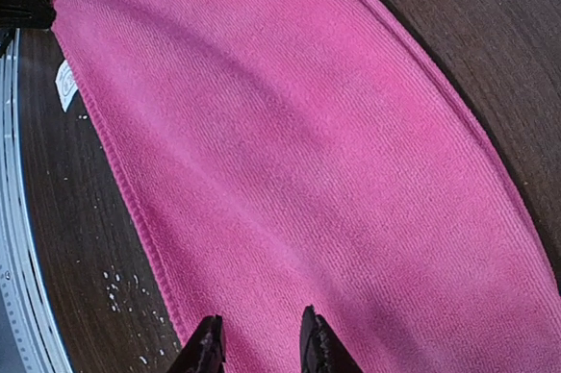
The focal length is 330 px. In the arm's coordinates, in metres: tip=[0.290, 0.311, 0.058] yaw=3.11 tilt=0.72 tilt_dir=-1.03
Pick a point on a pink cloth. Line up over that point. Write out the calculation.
Pink cloth: pixel (298, 160)
Where the gripper would land: (296, 305)
Gap right in the image ≈ 0.003 m
Gap up in the image ≈ 0.057 m
Image right, in the arm's axes = (cos(yaw), sin(yaw)) = (cos(3.11), sin(3.11)) = (-1.000, 0.032)
Image up, in the arm's axes = (-sin(yaw), cos(yaw)) = (-0.032, -1.000)
Move = gap right × image right + gap up × image up = 0.003 × (-1.000, 0.032) + 0.057 × (-0.032, -1.000) = (-0.005, -0.057) m
Goal = tip + move = (0.290, 0.311) + (-0.005, -0.057) = (0.285, 0.254) m
Length of the move = √((-0.005)² + (-0.057)²) = 0.057 m
Already lined up (within 0.02 m)? 0.057 ≥ 0.02, so no
